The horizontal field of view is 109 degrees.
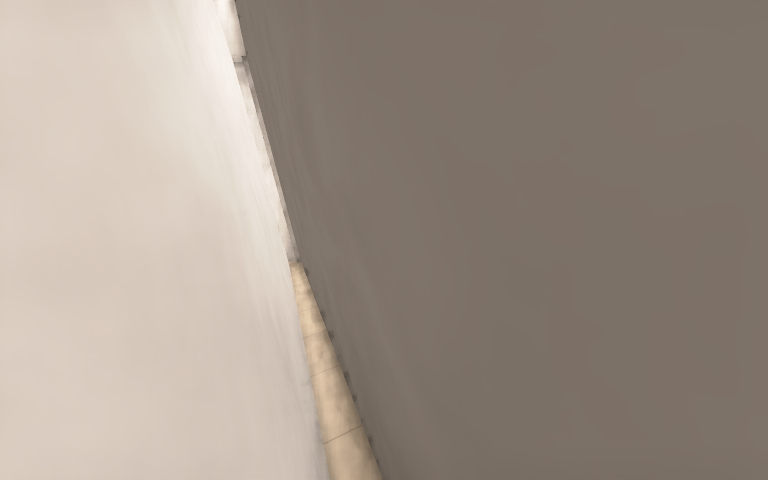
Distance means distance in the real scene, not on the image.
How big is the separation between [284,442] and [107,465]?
0.323 m

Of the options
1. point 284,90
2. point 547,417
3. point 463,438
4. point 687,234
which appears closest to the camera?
point 687,234

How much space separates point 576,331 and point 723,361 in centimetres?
3.5

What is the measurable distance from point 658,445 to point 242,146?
3.849 feet

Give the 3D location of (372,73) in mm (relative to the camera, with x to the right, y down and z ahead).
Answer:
(-8, -116, 194)

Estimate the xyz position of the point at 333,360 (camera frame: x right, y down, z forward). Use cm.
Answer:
(-26.6, 63.5, 146.2)

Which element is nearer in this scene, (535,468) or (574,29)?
(574,29)

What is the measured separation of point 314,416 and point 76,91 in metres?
1.061

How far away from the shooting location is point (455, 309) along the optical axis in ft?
0.556

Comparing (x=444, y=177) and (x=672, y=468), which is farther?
(x=444, y=177)

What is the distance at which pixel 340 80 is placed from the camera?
262 mm

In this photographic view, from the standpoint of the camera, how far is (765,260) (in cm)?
5.3

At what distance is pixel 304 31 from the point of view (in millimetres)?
344

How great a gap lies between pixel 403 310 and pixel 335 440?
101.4cm

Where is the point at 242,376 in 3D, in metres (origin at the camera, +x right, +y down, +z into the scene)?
(-0.125, 0.121, 0.246)

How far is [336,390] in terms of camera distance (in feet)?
4.091

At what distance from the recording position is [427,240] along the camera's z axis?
181 millimetres

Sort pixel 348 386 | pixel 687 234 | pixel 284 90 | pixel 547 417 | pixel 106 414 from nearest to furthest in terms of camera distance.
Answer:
pixel 687 234, pixel 106 414, pixel 547 417, pixel 284 90, pixel 348 386

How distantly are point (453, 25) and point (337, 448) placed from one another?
3.951 ft

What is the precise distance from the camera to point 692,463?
7.3 cm

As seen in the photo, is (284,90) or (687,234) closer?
(687,234)

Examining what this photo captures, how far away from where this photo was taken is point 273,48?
67.0 centimetres

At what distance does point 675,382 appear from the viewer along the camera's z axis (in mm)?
72
